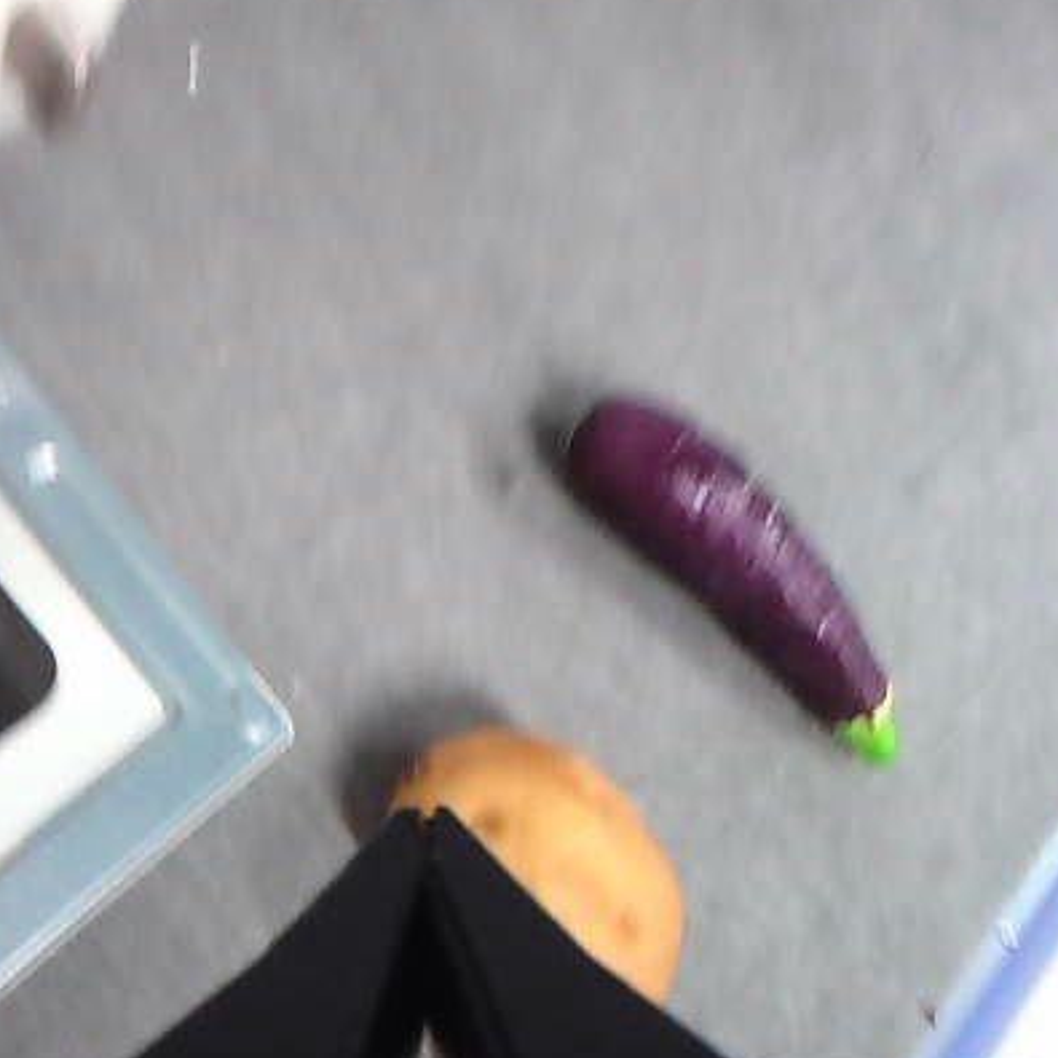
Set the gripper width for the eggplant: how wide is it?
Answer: About 3.9 centimeters across.
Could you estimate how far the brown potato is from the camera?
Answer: The brown potato sits about 32.4 centimeters away.
